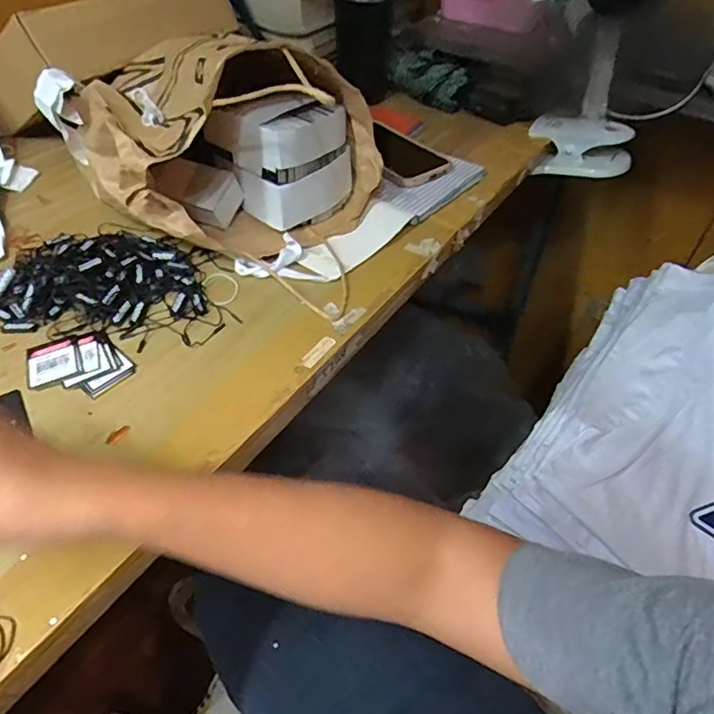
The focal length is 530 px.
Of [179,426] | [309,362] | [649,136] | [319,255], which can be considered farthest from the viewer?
[649,136]

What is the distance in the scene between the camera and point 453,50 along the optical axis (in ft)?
2.743

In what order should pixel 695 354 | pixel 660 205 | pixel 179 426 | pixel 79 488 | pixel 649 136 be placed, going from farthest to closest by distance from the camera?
1. pixel 660 205
2. pixel 649 136
3. pixel 695 354
4. pixel 179 426
5. pixel 79 488

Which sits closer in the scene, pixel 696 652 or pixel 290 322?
pixel 696 652

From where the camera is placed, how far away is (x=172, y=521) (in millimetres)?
266

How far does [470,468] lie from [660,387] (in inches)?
16.75

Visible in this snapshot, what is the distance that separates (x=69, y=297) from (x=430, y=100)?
57.6 cm

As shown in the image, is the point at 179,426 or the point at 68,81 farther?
the point at 68,81

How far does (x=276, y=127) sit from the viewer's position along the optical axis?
47.7 cm

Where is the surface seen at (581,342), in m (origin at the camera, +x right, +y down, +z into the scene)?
(0.523, -0.033, 1.230)

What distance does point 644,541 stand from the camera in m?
0.527

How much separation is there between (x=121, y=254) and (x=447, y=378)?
0.644m

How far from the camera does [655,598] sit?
234 mm

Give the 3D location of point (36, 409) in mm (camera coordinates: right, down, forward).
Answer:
(-238, 39, 391)

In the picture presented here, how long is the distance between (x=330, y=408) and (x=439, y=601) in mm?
677

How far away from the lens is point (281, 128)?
477 mm

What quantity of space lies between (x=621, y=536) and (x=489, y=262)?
692 millimetres

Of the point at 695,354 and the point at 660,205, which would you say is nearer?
the point at 695,354

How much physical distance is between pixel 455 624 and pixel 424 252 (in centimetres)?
35.7

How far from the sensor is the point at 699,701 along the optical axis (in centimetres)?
20.3

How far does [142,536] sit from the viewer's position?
0.263 metres

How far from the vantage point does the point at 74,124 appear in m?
0.563

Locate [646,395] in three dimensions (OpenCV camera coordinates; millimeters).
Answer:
(321, 43, 585)
